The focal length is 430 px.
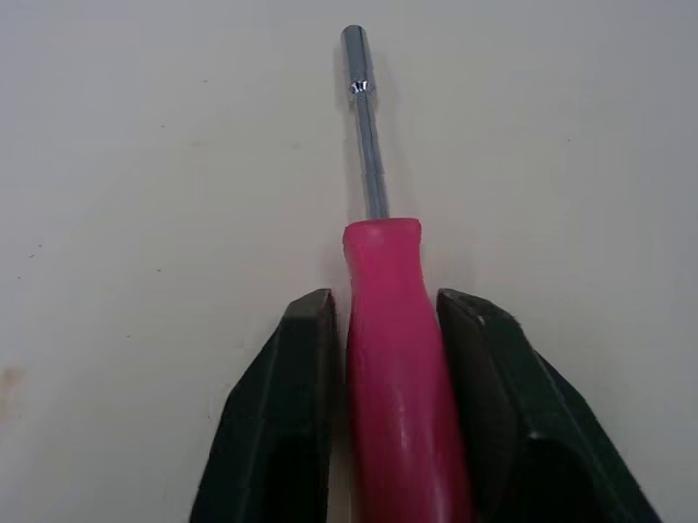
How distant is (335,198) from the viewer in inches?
4.61

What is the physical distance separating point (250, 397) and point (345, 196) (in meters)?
0.067

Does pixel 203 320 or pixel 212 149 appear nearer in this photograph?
pixel 203 320

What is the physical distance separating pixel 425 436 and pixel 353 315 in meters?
0.027

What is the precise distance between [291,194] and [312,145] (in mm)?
19

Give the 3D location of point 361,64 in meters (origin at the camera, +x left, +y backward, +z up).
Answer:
(-0.003, -0.129, 0.060)

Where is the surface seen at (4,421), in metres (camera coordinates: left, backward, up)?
(0.078, -0.094, -0.035)

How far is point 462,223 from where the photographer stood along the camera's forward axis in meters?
0.114

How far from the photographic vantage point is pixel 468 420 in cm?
7.4

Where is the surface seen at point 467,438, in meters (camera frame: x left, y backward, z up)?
(-0.020, -0.074, -0.030)

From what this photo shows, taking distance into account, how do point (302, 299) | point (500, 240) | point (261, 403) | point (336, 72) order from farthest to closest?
point (336, 72) > point (500, 240) > point (302, 299) > point (261, 403)

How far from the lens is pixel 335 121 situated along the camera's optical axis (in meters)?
0.131

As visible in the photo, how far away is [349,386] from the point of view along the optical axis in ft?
0.279

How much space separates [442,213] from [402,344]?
0.049m

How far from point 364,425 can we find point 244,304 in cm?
4.4

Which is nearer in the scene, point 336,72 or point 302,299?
point 302,299

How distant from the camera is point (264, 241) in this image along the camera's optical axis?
0.112 m

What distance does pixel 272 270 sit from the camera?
0.108 metres

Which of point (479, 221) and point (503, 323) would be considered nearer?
point (503, 323)

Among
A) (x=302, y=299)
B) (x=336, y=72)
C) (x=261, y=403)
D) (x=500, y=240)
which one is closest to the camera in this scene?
(x=261, y=403)

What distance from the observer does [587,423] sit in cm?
6.1

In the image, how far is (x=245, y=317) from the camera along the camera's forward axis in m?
0.103

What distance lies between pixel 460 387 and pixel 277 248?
0.057 meters
